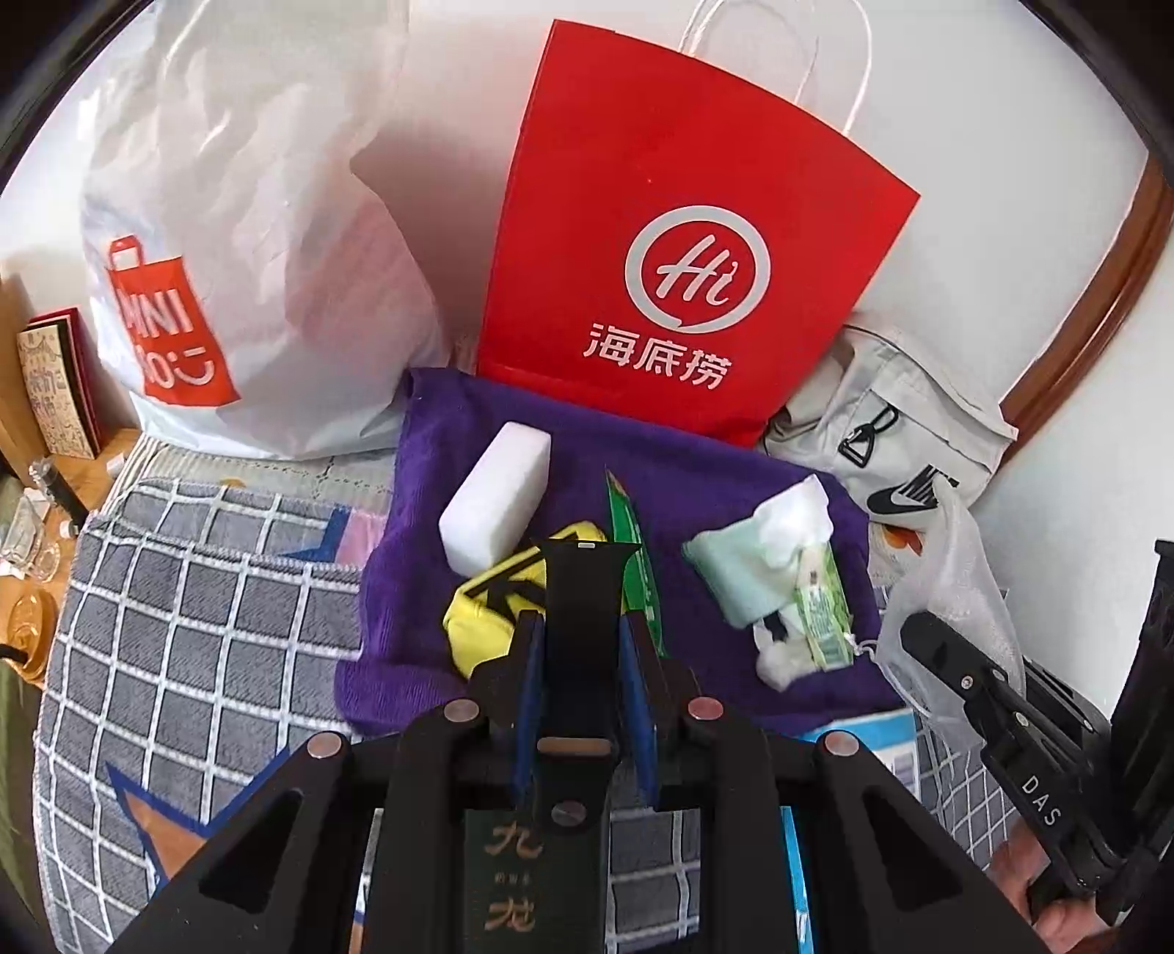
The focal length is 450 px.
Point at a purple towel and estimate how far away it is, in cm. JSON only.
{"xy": [661, 455], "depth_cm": 32.7}
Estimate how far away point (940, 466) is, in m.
0.34
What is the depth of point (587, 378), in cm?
29.7
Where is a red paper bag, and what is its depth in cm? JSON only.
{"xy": [683, 221], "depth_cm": 20.0}
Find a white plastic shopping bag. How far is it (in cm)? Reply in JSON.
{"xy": [243, 243], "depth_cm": 11.4}
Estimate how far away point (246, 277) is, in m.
0.12
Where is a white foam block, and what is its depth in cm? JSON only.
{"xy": [498, 506], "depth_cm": 22.5}
